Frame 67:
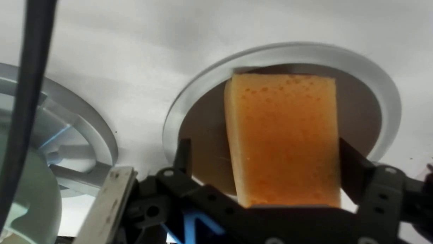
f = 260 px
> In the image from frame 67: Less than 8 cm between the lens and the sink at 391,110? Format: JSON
{"answer": false}
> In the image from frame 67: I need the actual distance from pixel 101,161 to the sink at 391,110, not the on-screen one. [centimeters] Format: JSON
{"answer_cm": 20.7}
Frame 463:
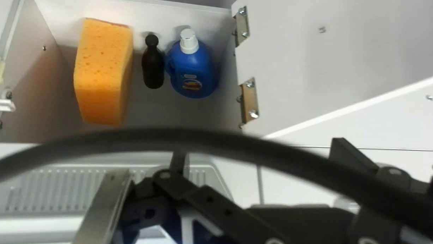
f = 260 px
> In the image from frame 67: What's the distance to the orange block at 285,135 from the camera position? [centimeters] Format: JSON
{"answer_cm": 14.4}
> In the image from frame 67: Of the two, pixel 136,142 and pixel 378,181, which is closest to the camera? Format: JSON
{"answer": "pixel 378,181"}
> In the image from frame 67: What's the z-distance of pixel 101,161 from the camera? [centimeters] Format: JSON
{"answer_cm": 19.6}
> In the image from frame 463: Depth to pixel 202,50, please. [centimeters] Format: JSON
{"answer_cm": 35.5}
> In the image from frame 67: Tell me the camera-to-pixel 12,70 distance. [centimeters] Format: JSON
{"answer_cm": 14.6}
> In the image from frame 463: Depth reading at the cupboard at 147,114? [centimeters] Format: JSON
{"answer_cm": 42.2}
